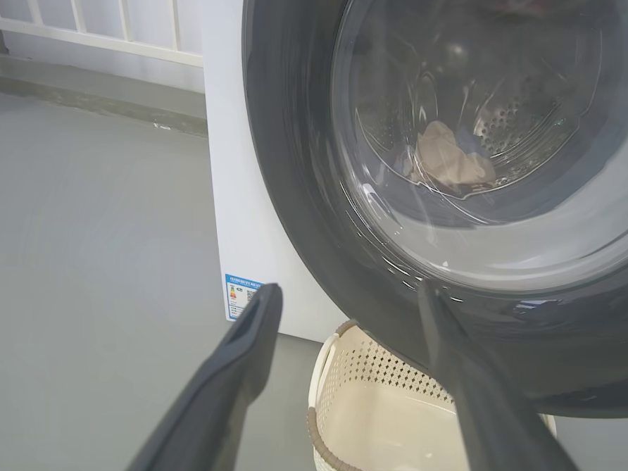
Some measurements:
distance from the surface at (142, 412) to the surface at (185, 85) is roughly one hundred ten centimetres
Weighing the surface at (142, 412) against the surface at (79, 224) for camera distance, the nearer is the surface at (142, 412).
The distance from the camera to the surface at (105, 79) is one hundred thirty-one centimetres.
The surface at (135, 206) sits eighty-nine centimetres from the camera.
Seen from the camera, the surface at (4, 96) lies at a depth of one hundred thirty-four centimetres.
